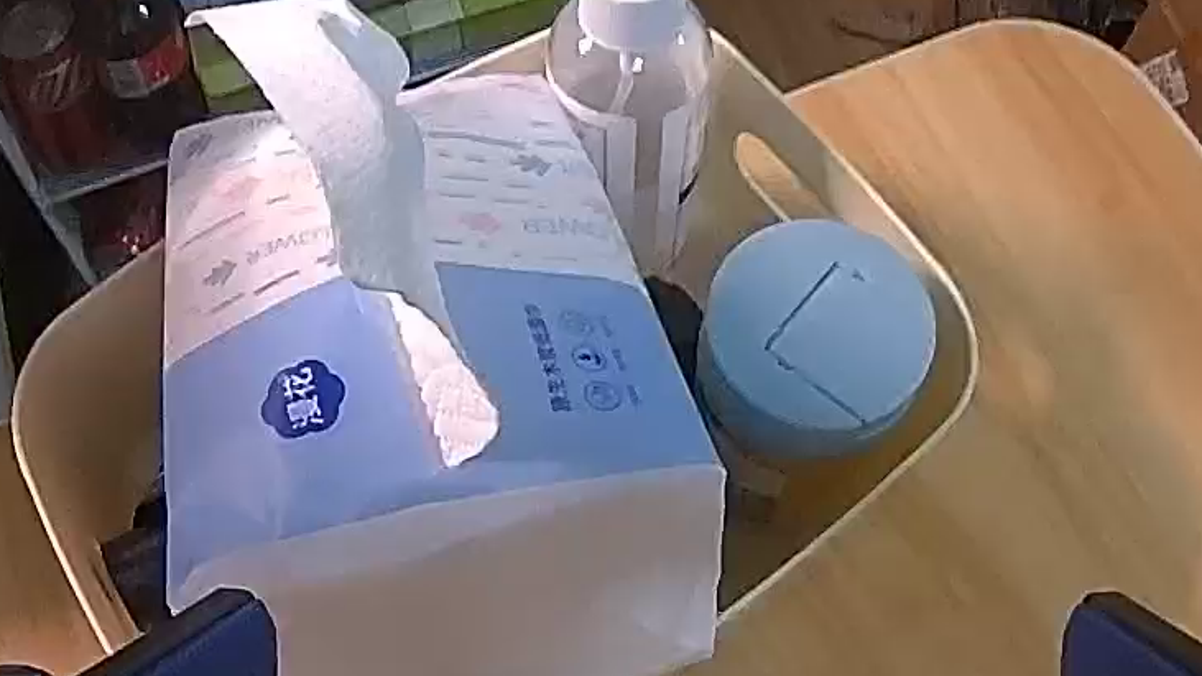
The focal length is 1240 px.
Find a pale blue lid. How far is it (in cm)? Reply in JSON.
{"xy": [819, 324], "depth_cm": 23.6}
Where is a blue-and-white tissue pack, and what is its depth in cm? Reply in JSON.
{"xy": [428, 421], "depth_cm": 17.4}
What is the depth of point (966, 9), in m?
0.918
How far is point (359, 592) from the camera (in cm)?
17.3
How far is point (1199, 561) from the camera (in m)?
0.291
